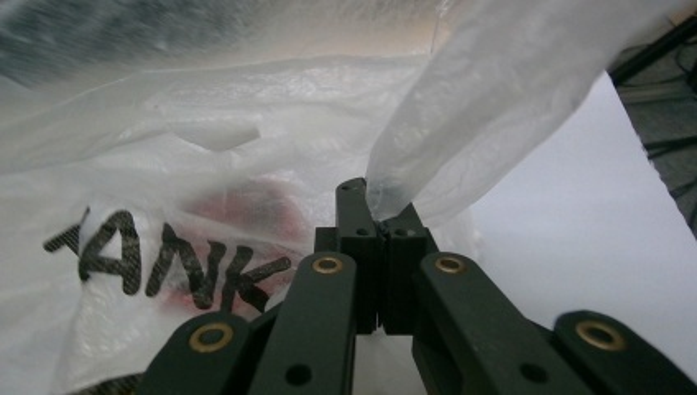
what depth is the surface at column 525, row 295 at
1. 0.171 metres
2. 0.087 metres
1

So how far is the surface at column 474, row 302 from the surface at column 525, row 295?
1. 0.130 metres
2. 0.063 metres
1

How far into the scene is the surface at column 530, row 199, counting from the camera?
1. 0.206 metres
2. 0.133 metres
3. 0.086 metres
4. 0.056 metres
1

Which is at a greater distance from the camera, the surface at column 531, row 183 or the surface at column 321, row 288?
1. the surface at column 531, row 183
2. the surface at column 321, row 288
1

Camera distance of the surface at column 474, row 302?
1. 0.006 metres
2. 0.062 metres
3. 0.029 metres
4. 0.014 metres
2

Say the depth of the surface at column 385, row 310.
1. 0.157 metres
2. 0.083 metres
2

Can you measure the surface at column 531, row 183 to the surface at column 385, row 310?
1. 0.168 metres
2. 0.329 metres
1

